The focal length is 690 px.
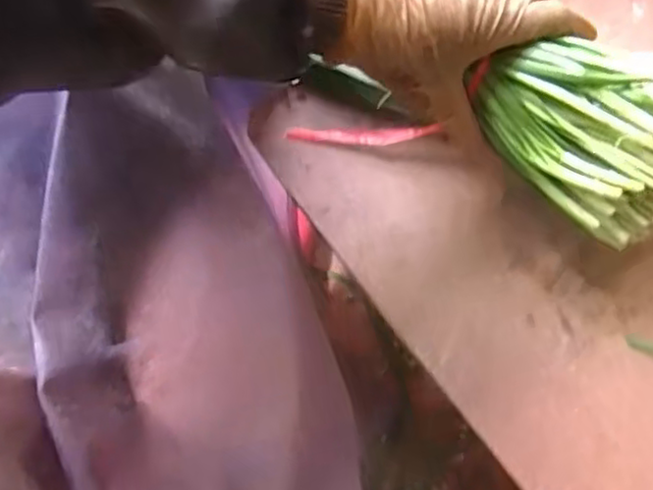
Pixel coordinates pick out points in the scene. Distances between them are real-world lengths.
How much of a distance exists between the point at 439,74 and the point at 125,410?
9.96 inches

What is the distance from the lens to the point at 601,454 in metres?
0.407

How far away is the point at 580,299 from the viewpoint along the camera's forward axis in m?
0.449

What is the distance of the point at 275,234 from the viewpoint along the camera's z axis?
499 millimetres

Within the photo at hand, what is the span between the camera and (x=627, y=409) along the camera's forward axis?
41.5 centimetres

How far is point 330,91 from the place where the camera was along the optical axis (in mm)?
557

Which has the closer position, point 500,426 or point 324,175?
point 500,426

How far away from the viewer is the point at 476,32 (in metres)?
0.380

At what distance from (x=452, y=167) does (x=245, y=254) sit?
16.5cm

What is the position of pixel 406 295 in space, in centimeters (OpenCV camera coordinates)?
(5.6, 3.5, 47.6)

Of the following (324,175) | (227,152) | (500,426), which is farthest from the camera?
(324,175)

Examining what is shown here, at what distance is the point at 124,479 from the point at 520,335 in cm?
24.8

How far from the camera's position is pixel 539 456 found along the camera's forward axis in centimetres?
41.3

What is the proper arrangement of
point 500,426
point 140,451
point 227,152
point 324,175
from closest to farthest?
1. point 140,451
2. point 500,426
3. point 227,152
4. point 324,175

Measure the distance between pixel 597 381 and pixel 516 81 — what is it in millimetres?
196

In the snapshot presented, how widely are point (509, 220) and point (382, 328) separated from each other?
32.0cm

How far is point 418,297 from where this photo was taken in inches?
18.67

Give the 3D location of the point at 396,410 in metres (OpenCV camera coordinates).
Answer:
(0.077, 0.178, 0.744)

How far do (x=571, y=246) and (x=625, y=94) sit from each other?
14.1cm

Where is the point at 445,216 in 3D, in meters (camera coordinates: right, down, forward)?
(0.087, -0.021, 0.496)

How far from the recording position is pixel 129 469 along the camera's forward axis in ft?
1.214

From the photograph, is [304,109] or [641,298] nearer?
[641,298]
